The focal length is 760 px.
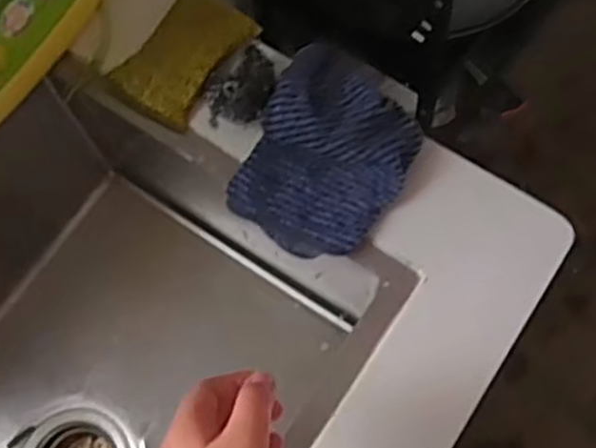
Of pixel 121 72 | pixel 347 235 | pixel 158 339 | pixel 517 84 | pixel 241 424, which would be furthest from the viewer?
pixel 517 84

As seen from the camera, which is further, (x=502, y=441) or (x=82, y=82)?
(x=502, y=441)

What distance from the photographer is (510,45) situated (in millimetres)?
1332

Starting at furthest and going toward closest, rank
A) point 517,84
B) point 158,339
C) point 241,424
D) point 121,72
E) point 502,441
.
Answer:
point 517,84
point 502,441
point 158,339
point 121,72
point 241,424

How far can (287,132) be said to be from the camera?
581 millimetres

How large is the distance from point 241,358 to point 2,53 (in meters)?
0.35

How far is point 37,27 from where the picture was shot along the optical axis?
60.8 centimetres

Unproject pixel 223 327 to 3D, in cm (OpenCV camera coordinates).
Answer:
(-7.5, 10.4, 78.0)

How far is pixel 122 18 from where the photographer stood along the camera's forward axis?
0.69 meters

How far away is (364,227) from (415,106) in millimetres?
494

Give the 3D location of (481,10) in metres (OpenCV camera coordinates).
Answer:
(0.225, -0.263, 0.923)

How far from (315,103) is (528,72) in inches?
34.31

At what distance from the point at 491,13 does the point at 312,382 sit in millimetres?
509

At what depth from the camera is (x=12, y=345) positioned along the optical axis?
93.0 cm

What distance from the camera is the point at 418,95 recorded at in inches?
39.96

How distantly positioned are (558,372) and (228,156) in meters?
0.81

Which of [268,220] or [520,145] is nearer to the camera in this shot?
[268,220]

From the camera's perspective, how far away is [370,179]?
22.89 inches

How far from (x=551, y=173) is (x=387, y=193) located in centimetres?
89.5

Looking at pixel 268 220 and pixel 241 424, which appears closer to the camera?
pixel 241 424

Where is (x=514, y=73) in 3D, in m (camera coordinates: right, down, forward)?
(0.390, -0.270, 1.353)

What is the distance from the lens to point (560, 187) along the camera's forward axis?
1.38 meters

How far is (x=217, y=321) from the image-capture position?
30.91 inches
